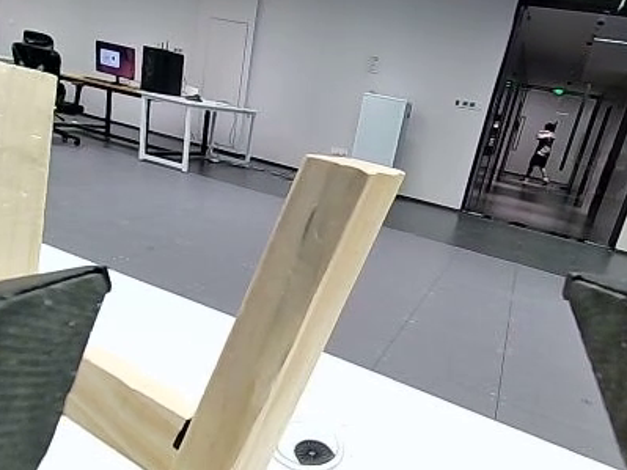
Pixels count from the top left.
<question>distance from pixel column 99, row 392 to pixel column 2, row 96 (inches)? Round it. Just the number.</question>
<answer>4</answer>
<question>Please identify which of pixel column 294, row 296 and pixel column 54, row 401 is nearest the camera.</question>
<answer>pixel column 54, row 401</answer>
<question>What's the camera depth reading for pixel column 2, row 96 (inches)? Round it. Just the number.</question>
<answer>7</answer>
